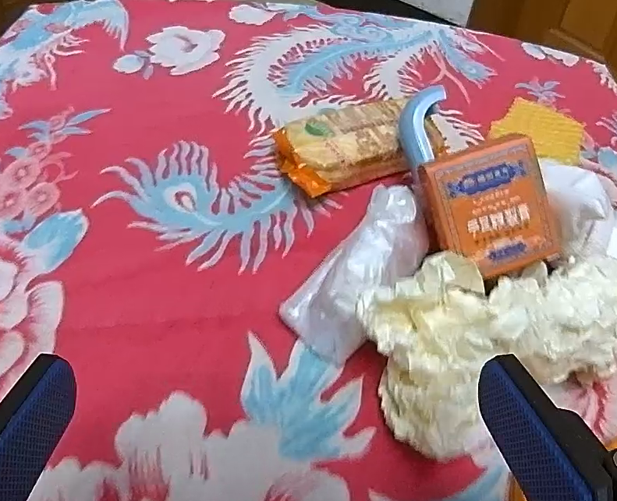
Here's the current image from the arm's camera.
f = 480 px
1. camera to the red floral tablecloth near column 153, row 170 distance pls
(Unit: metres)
0.240 metres.
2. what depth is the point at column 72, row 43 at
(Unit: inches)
12.5 inches.
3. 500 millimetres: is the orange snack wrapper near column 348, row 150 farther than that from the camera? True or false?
False.
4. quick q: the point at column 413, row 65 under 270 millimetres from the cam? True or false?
False.
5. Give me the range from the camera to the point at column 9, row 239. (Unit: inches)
7.9 inches.
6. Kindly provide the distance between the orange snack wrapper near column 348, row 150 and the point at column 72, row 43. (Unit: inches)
9.7 inches.
